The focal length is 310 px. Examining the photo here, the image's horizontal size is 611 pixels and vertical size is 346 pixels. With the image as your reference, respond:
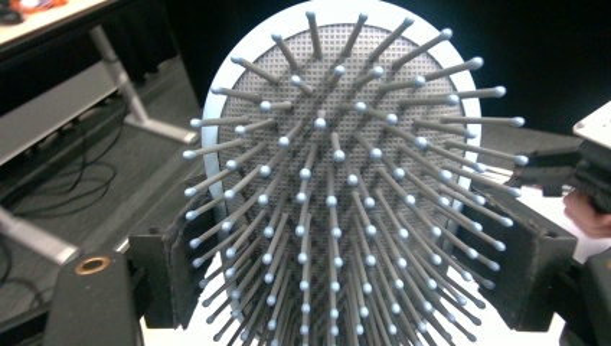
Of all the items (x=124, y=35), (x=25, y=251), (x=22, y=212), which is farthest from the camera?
(x=124, y=35)

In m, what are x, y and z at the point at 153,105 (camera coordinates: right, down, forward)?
(-0.954, -0.422, 1.952)

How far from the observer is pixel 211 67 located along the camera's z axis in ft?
5.035

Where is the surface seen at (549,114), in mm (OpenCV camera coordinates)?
(1013, -244, 1288)

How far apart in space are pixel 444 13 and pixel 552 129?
691 millimetres

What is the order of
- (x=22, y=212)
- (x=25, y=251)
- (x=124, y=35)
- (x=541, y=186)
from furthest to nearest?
(x=124, y=35) > (x=22, y=212) > (x=25, y=251) > (x=541, y=186)

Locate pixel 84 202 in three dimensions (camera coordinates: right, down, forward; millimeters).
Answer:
(-1018, 135, 1428)

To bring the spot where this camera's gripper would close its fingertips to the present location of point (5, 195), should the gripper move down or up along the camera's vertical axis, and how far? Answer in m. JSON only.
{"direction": "down", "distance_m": 0.098}

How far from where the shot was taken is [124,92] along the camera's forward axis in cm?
163.4

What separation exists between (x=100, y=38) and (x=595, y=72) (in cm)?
203.6

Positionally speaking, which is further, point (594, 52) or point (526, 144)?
point (526, 144)

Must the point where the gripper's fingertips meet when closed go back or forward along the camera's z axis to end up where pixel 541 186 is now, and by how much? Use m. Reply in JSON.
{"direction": "forward", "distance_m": 0.209}

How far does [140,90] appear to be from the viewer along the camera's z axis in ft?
6.870

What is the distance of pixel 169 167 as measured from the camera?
1.559 metres

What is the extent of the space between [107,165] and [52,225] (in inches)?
14.86

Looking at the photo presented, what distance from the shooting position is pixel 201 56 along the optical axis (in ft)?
4.965

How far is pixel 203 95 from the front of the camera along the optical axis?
1702 mm

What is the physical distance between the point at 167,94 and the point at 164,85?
0.124 m

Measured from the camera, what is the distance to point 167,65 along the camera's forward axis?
2.312 m

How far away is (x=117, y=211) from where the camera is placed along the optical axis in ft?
4.551

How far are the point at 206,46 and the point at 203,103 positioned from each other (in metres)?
0.355

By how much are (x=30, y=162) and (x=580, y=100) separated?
2558 millimetres

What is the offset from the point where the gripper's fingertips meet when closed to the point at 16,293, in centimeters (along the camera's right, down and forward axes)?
(-106.9, 43.3, 102.7)

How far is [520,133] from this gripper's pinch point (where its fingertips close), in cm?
154.7

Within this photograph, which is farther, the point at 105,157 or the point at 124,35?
the point at 124,35

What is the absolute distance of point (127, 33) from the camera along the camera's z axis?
78.19 inches

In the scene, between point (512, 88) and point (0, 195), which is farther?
point (0, 195)
